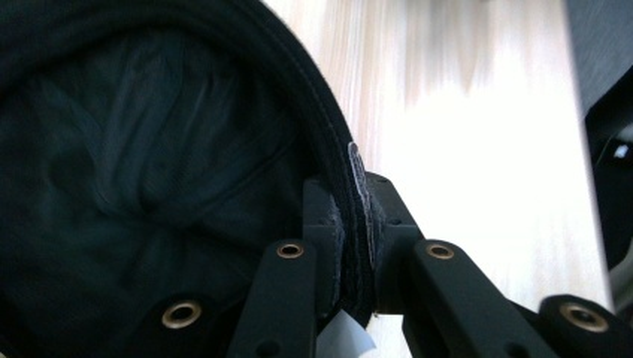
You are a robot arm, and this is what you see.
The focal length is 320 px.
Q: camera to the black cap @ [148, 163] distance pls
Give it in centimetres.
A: ~17.0 centimetres.
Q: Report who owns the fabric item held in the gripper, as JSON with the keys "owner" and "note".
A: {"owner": null, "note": "The photo can't show who owns the item."}
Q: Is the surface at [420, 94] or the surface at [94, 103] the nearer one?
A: The surface at [94, 103].
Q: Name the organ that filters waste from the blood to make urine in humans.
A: The kidney
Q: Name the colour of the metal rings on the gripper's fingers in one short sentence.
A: The rings are a brassy gold colour.
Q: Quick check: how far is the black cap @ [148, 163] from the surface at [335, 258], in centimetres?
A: ~13.2 centimetres.
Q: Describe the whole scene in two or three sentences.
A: A dark gripper is pinching the edge of a black fabric item that looks like a cap, with its inside facing the camera. Behind it is a pale wood-grain surface with a bright patch of glare. A small white piece of something sticks out near the gripper's tips, and a dark object is partly visible at the right edge.
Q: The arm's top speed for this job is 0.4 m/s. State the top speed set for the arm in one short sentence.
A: The arm's top speed is 0.4 m/s.
